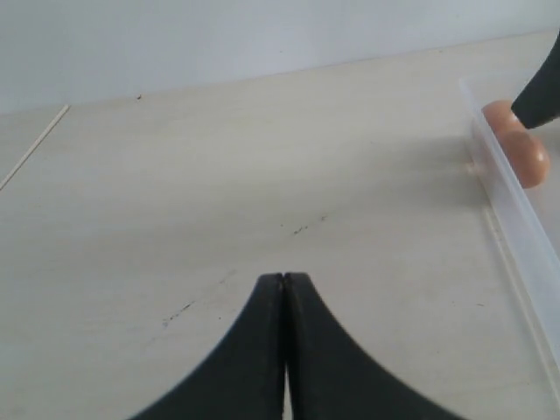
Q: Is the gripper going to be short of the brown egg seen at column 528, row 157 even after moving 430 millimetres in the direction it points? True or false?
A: false
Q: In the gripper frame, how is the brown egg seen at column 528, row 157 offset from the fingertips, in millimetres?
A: 201 millimetres to the right / 27 millimetres down / 240 millimetres forward
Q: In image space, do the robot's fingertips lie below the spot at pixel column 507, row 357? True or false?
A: false
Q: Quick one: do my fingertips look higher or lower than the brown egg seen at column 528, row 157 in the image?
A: lower
